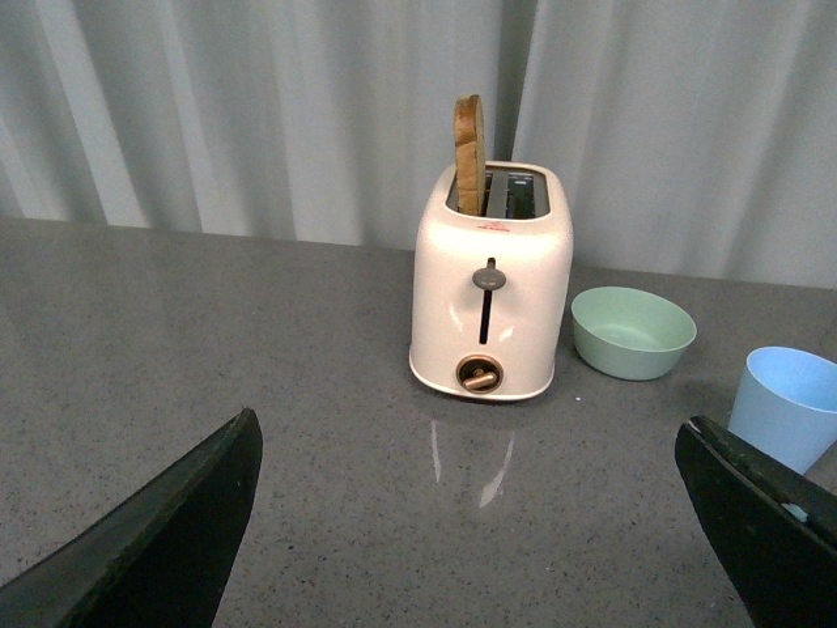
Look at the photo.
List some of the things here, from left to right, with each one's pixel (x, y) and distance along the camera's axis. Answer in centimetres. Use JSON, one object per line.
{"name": "bread slice", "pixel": [468, 124], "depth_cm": 42.1}
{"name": "cream toaster", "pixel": [489, 288], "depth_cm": 36.7}
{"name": "green bowl", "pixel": [620, 331], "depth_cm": 57.4}
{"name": "grey curtain", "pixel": [680, 138], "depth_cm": 61.1}
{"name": "light blue cup", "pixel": [785, 406], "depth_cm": 36.6}

